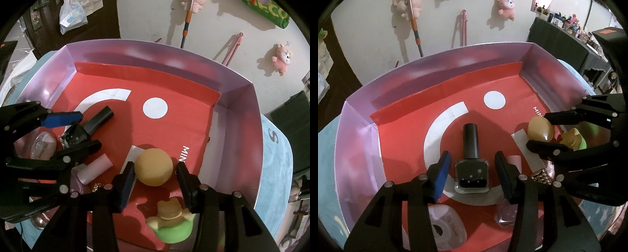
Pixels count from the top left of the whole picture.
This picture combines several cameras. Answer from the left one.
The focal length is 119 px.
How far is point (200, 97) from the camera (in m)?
0.150
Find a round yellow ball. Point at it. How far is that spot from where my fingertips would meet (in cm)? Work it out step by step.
Where the fingertips would meet: at (156, 167), depth: about 12.9 cm
Round yellow ball: at (153, 166), depth: about 10.9 cm
Forward = object depth - fingertip depth = 10.9 - 12.9 = -2.0 cm
Right of the fingertips: about -0.3 cm
Down from the fingertips: about -0.6 cm
Distance = sqrt(forward^2 + right^2 + down^2) = sqrt((-2.0)^2 + (-0.3)^2 + (-0.6)^2) = 2.1 cm
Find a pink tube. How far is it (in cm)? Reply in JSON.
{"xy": [95, 171], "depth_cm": 10.9}
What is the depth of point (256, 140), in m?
0.081
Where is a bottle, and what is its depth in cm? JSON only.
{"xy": [74, 134], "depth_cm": 11.6}
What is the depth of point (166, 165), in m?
0.111
